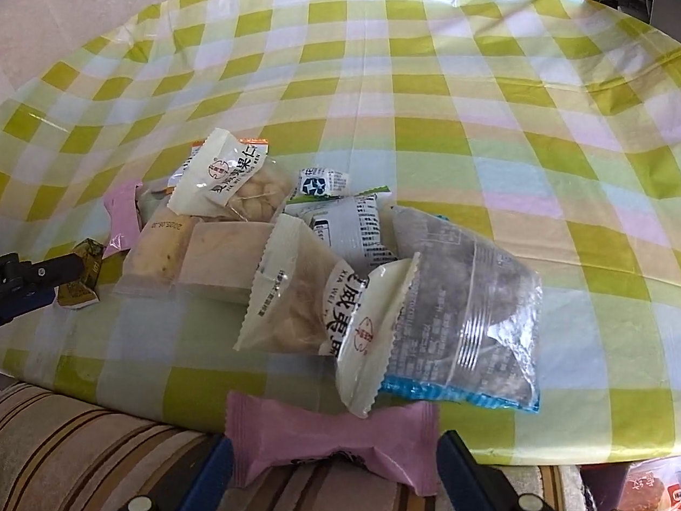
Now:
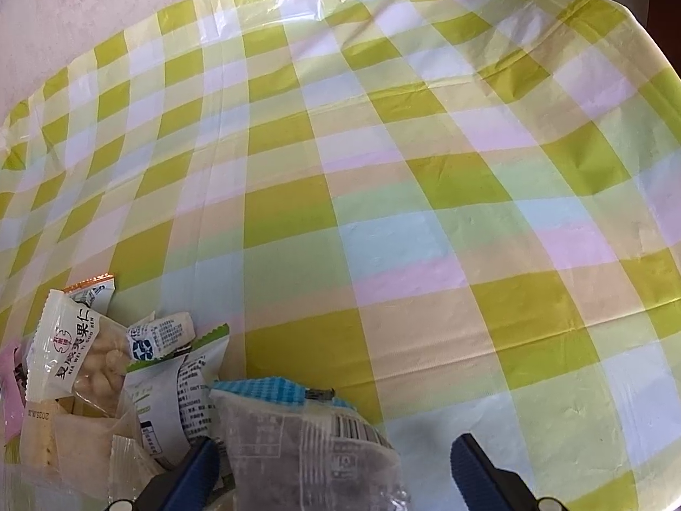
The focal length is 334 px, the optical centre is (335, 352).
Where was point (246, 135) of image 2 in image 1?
[389, 79]
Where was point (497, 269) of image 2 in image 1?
[584, 217]
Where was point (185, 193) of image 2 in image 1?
[335, 105]
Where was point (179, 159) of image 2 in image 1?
[325, 81]
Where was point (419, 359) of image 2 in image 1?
[529, 251]
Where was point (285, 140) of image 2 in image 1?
[425, 90]
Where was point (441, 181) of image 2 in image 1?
[549, 152]
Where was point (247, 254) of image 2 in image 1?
[398, 154]
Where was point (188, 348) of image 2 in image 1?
[351, 195]
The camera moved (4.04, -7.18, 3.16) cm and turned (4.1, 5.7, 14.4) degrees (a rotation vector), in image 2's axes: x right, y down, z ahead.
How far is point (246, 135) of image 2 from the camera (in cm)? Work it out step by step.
Same point in image 1: (389, 79)
Lens distortion: too large to triangulate
Estimated depth ~ 24.6 cm
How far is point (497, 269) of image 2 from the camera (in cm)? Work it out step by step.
Same point in image 1: (584, 217)
Lens distortion: too large to triangulate
Estimated depth ~ 15.5 cm
